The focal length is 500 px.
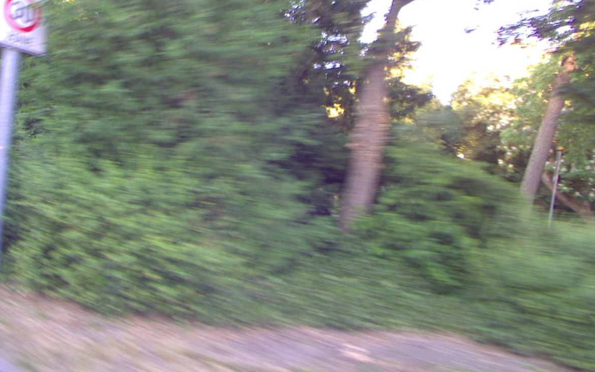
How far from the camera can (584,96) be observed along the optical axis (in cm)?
822

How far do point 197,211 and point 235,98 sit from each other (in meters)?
1.14

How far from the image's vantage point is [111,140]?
15.7 feet

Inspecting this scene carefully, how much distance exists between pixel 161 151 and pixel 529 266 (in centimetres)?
368

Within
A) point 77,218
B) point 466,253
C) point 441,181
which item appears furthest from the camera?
point 466,253

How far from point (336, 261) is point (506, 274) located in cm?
177

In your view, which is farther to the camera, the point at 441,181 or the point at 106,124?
the point at 441,181

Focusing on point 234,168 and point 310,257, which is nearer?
point 234,168

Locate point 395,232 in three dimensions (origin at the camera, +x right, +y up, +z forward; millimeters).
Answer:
(1150, -530, 6270)

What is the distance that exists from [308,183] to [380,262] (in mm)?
1264

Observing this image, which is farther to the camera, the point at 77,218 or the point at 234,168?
the point at 234,168

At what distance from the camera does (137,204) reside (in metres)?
4.43

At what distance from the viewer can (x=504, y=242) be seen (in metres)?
6.22

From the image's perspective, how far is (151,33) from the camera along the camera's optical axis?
5.10 meters

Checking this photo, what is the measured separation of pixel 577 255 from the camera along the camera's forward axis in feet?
18.0

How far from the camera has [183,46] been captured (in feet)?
15.7

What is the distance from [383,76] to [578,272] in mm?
2972

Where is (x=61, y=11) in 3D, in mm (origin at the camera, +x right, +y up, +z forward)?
(-2155, 1546, 4287)

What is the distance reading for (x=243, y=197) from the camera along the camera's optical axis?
5144mm

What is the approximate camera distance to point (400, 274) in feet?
20.2

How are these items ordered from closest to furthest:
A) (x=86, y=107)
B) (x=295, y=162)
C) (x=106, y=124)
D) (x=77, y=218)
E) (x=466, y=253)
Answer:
1. (x=77, y=218)
2. (x=106, y=124)
3. (x=86, y=107)
4. (x=466, y=253)
5. (x=295, y=162)

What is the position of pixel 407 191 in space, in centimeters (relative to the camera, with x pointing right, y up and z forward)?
(134, -6, 645)

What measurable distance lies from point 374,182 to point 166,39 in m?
3.14
